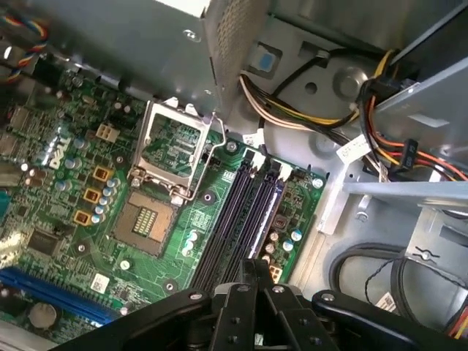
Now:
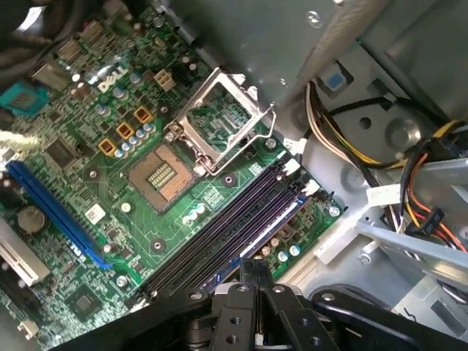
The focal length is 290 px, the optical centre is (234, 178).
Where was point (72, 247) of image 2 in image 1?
[93, 323]
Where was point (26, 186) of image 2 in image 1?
[24, 288]
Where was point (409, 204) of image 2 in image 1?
[381, 147]
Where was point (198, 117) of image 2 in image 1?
[154, 152]
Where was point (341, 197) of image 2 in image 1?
[318, 166]
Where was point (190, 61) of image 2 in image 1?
[123, 105]
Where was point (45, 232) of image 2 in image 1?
[61, 320]
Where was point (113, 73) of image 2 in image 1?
[58, 147]
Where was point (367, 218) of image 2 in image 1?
[351, 175]
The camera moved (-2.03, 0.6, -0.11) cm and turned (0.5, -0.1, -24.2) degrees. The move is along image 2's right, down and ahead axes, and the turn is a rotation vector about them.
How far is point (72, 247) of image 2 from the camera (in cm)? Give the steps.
Match in image 1: (93, 323)
Lens distortion: small
Without the rotation = (93, 323) rotated by (-0.5, 0.1, 24.2) degrees = (45, 255)
Disparity in x = 45 - 72 = -27 px
Pixels from centre = 45 - 234 = -189 px
Depth = (focal length * move right - pixels from centre * move ahead) / disparity = (290 * (-2.03) - (-189) * (-0.11)) / (-27) = (-588.7 - 20.79) / (-27) = -609.49 / (-27) = 22.6 cm
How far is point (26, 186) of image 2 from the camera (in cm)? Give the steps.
Match in image 1: (24, 288)
Lens distortion: small
Without the rotation = (24, 288) rotated by (-0.5, 0.1, 24.2) degrees = (-3, 195)
Disparity in x = -3 - 26 = -29 px
Pixels from centre = -3 - 234 = -237 px
Depth = (focal length * move right - pixels from centre * move ahead) / disparity = (290 * (-2.03) - (-237) * (-0.11)) / (-29) = (-588.7 - 26.07) / (-29) = -614.77 / (-29) = 21.2 cm
